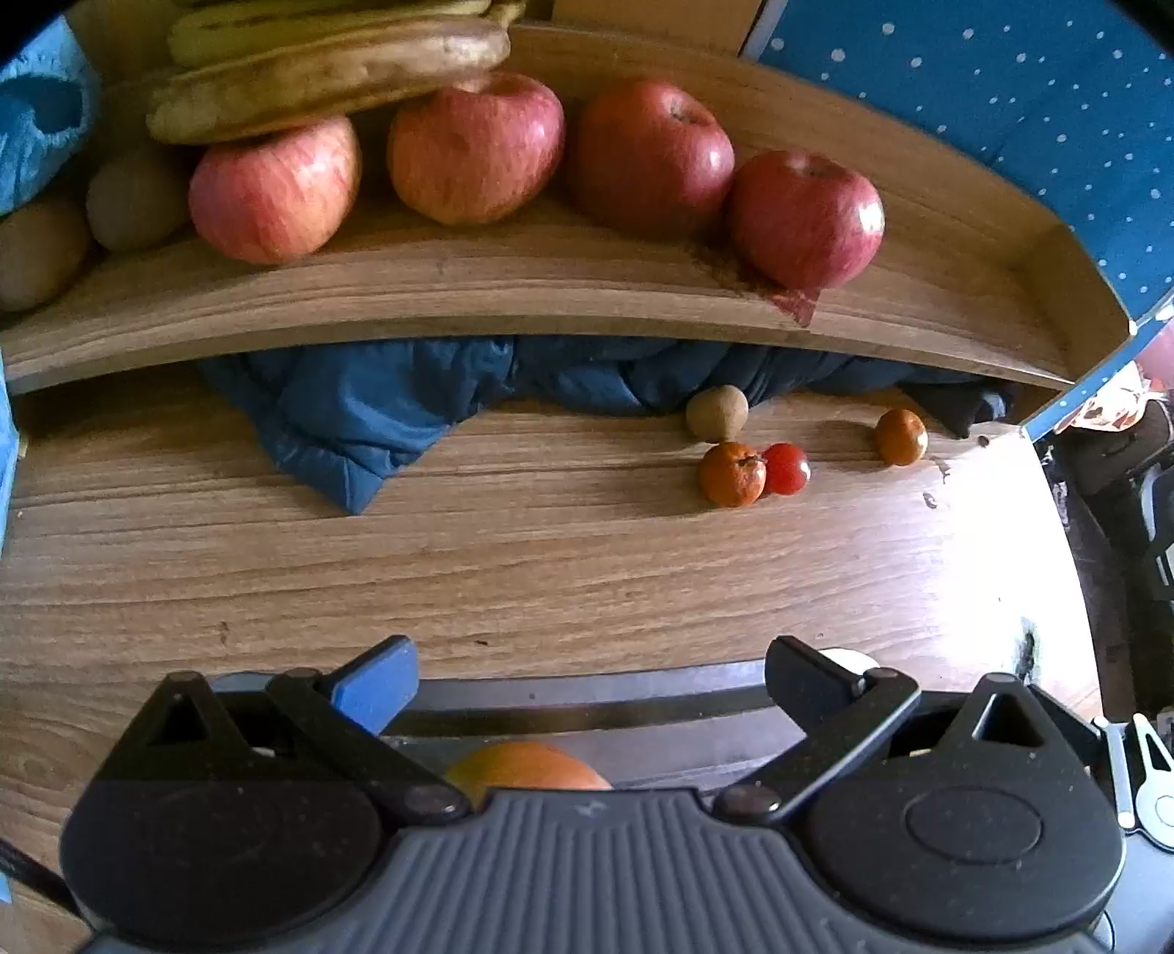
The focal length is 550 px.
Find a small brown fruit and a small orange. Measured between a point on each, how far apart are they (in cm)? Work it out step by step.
Small brown fruit: pixel (715, 415), depth: about 24.0 cm
Small orange: pixel (731, 472), depth: about 22.9 cm
Difference in the image plane: about 2.7 cm
Depth difference = 24.0 - 22.9 = 1.1 cm
Total distance = sqrt(difference in the image plane^2 + depth difference^2) = sqrt(2.7^2 + 1.1^2) = 2.9 cm
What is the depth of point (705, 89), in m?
0.190
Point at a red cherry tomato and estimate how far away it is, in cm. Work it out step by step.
Pixel: (789, 472)
Edge pixels: (784, 442), (788, 495)
Size in pixels = sqrt((788 - 784)^2 + (495 - 442)^2) = 53 px
True size: about 2.5 cm
Depth = focal length * true size / size in pixels = 550 * 2.5 / 53 = 25.9 cm
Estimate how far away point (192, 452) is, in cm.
19.9
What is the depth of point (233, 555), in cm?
19.0
